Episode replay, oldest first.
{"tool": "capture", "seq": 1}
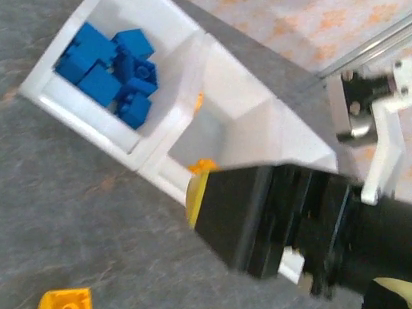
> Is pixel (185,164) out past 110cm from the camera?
No
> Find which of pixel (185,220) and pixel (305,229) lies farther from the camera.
Pixel (185,220) sits farther back.
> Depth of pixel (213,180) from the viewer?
About 21.8cm.
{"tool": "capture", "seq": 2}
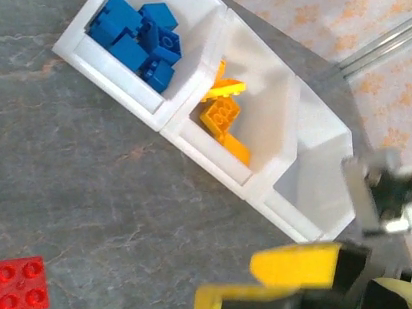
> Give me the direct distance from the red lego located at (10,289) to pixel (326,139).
45.4cm
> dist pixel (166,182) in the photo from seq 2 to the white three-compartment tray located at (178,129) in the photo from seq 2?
Just about 5.5cm.
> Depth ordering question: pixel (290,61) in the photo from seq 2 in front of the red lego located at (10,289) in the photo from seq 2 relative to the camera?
No
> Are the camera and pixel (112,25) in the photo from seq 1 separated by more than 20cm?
Yes
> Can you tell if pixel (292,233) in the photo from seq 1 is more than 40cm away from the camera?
No
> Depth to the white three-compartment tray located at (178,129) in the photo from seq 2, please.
About 37.1cm from the camera.
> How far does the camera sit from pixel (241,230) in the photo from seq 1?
About 20.3cm from the camera.
